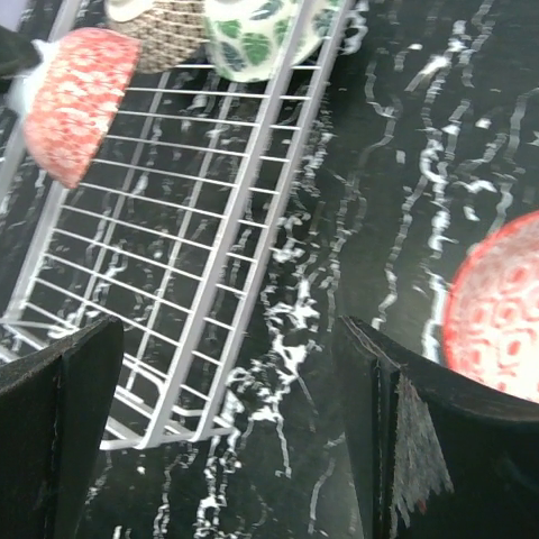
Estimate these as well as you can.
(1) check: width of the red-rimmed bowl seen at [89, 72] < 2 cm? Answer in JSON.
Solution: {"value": false}
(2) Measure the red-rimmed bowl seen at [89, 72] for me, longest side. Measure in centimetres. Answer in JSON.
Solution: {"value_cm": 9.8}
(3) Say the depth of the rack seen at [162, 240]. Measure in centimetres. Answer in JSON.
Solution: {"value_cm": 43.4}
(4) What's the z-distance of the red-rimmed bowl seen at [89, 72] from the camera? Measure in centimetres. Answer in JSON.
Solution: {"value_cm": 26.0}
